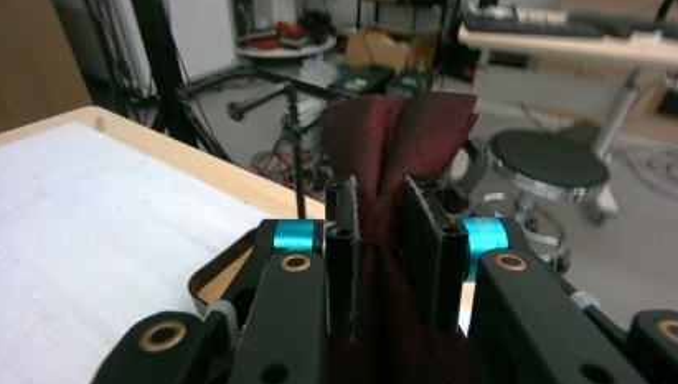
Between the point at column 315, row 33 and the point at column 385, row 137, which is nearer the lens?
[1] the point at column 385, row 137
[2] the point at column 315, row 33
1
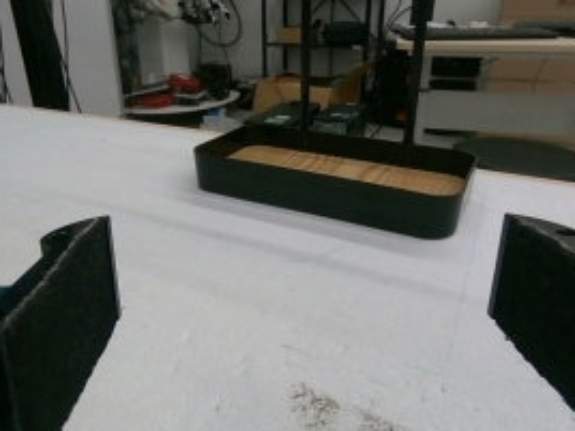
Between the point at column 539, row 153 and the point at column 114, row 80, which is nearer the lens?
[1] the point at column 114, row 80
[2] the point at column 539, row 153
2
